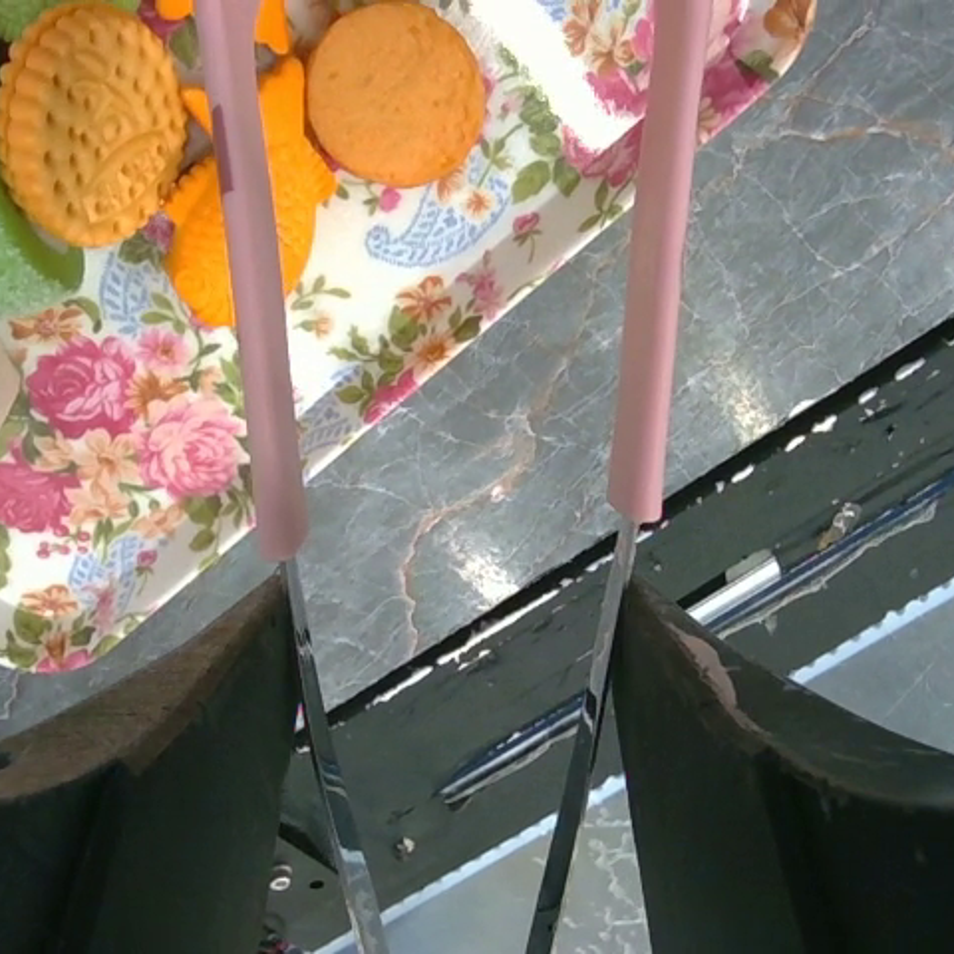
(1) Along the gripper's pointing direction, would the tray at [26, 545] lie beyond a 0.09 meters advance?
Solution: no
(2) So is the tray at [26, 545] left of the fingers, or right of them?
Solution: left
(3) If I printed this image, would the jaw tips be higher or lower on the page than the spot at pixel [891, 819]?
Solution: higher
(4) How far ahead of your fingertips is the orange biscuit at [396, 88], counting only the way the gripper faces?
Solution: around 118 millimeters
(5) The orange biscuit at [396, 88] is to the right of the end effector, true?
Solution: no
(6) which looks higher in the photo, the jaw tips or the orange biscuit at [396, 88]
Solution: the orange biscuit at [396, 88]
